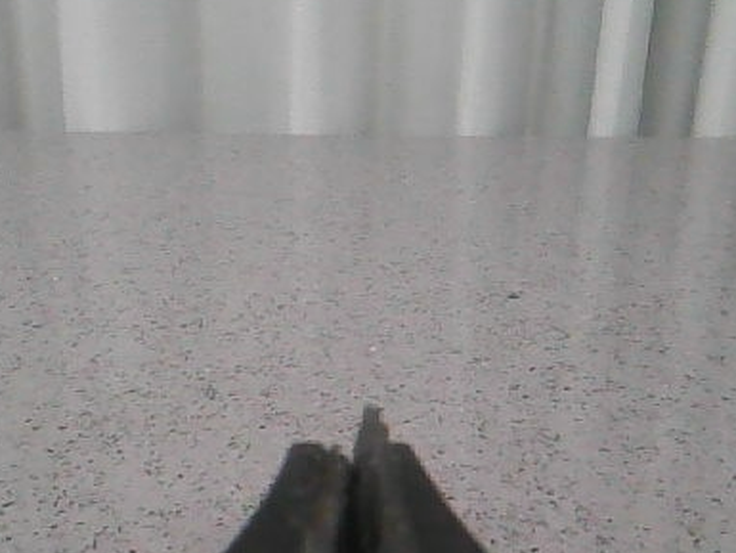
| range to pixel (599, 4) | 73 cm. |
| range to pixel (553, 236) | 51 cm. |
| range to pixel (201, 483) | 28 cm. |
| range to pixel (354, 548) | 11 cm. |
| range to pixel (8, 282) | 43 cm. |
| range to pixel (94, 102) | 73 cm. |
